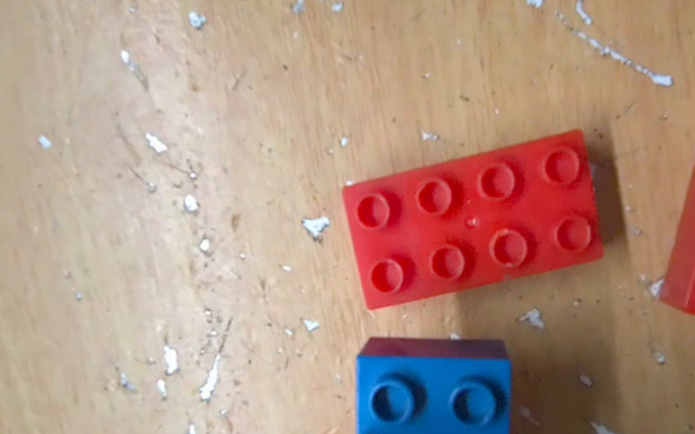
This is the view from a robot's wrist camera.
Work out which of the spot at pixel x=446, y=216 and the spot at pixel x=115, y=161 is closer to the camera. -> The spot at pixel x=446, y=216
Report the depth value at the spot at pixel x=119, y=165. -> Around 19.0 centimetres
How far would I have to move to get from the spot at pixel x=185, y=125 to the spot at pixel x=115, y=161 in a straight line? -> Around 2.4 centimetres
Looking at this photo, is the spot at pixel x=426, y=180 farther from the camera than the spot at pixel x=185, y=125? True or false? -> False
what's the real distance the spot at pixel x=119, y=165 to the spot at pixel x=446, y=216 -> Around 10.2 centimetres
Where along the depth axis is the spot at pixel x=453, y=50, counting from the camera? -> Around 17.1 centimetres
